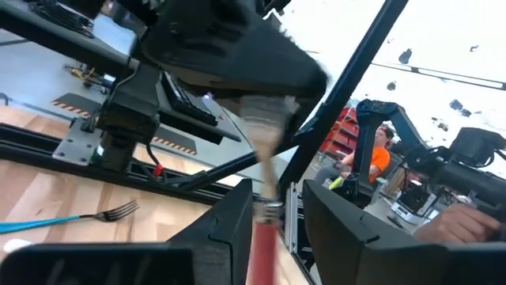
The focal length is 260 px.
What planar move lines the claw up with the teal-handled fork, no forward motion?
22.3 cm left, 16.8 cm down
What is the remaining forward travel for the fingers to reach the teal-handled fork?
21.4 cm
